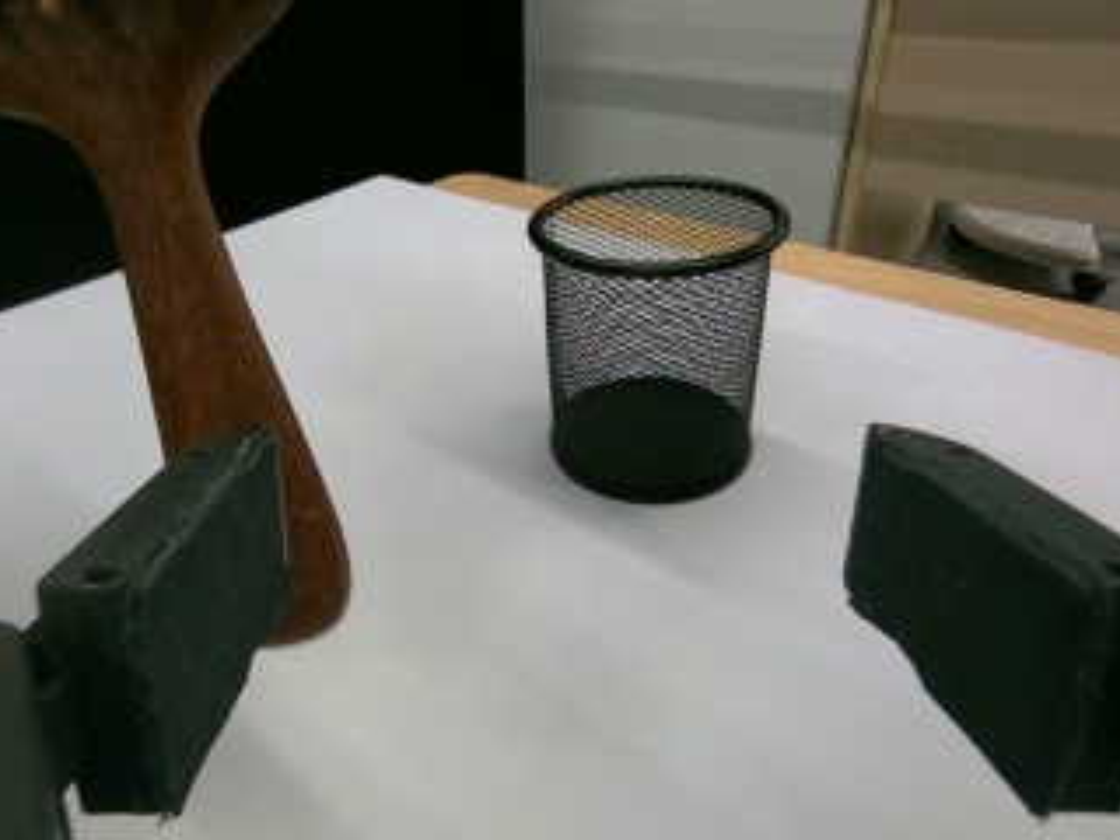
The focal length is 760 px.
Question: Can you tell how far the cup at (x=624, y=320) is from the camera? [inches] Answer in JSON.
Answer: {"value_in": 9.8}

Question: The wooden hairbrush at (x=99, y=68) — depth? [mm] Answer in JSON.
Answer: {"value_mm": 129}

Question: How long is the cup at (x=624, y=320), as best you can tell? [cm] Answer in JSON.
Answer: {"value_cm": 12.7}

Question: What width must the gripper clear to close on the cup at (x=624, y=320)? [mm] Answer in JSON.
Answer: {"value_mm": 75}

